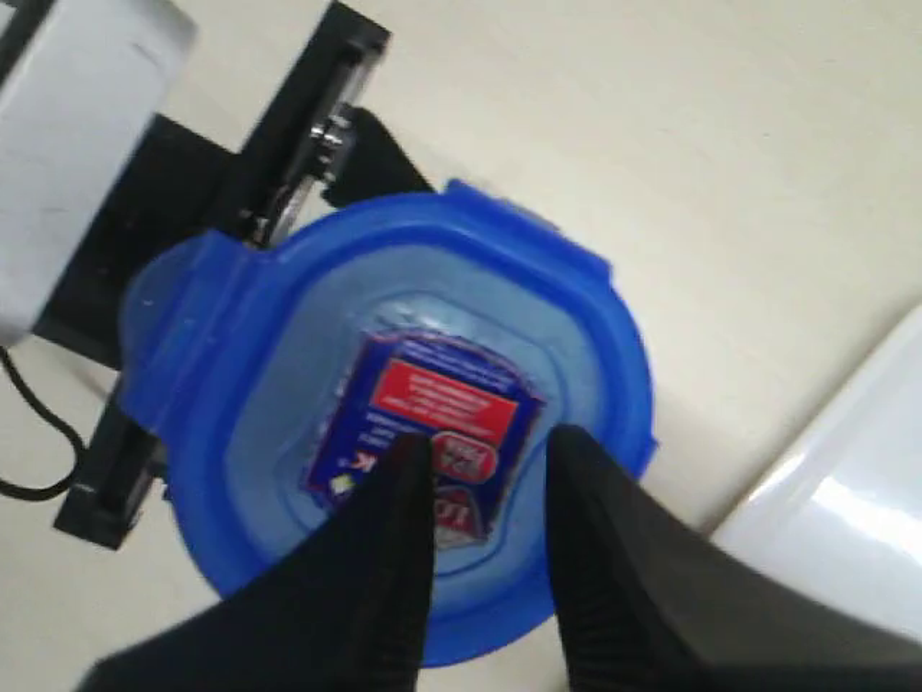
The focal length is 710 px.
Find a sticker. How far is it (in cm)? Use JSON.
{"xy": [427, 382], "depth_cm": 12.2}
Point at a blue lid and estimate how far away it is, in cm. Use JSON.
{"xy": [440, 316], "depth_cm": 12.4}
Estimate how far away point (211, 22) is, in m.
0.358
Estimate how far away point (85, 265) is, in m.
0.162
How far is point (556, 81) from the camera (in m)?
0.324
